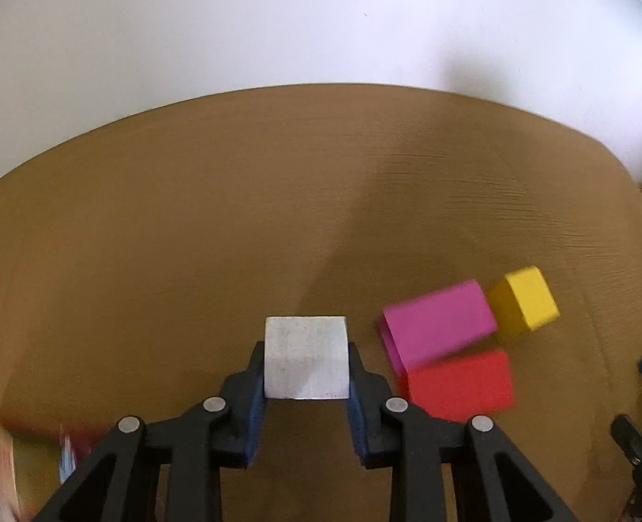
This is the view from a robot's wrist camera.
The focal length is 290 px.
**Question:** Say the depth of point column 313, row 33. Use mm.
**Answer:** approx. 234 mm

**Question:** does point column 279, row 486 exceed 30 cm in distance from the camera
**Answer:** no

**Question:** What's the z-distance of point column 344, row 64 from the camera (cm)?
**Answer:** approx. 27.1 cm

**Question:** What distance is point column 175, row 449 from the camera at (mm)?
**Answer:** approx. 53 mm

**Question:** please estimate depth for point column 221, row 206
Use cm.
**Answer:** approx. 20.7 cm

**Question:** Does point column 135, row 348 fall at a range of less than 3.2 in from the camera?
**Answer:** no

